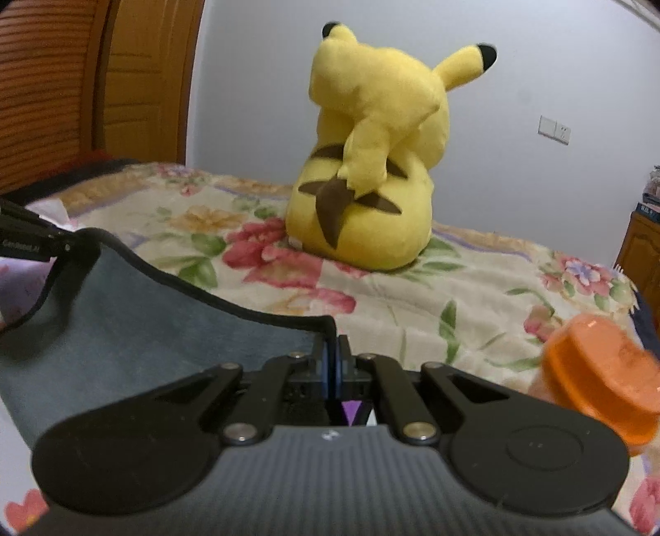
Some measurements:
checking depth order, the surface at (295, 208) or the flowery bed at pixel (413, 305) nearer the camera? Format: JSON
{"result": "flowery bed at pixel (413, 305)"}
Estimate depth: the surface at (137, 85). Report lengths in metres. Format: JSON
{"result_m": 1.102}
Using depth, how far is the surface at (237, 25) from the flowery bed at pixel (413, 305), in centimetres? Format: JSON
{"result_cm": 176.0}
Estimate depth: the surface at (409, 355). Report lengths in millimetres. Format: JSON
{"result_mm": 302}
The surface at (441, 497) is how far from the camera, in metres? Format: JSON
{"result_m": 0.037}
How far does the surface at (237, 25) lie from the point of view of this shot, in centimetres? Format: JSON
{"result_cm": 122.6}
